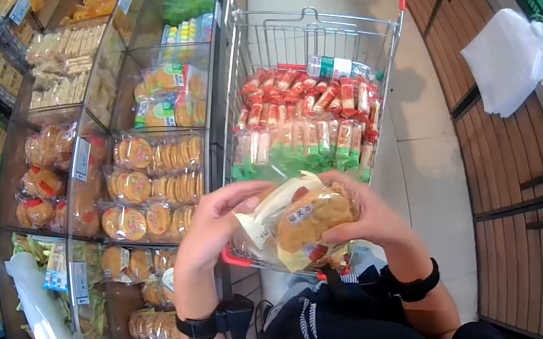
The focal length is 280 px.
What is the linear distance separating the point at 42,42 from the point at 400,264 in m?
1.028

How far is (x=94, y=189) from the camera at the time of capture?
0.629m

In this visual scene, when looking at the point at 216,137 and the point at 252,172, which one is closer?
the point at 252,172

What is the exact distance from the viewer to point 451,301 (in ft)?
0.957

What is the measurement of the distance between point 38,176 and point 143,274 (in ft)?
1.310

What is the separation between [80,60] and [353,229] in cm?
77.7

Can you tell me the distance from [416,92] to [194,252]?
162.4 cm

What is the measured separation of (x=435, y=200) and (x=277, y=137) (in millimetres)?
1193

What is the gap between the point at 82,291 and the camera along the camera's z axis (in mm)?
455

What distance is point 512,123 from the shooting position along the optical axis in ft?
2.753

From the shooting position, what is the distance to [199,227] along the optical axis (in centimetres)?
29.0

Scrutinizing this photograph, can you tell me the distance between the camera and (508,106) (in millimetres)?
751

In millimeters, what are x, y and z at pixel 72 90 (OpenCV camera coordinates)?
(-525, -199, 579)

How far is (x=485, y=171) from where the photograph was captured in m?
1.099

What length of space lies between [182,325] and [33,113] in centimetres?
73.0

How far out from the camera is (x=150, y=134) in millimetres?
765

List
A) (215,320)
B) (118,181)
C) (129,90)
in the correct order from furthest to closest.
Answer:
(129,90) > (118,181) > (215,320)

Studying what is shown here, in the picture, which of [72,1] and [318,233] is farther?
[72,1]

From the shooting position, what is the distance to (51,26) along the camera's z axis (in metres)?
0.659

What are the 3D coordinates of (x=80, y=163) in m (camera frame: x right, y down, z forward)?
(-0.430, -0.009, 0.523)

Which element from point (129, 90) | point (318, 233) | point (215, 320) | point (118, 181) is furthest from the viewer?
point (129, 90)

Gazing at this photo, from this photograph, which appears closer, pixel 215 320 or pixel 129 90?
pixel 215 320

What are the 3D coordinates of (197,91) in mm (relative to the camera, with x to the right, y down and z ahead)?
(-240, -249, 857)
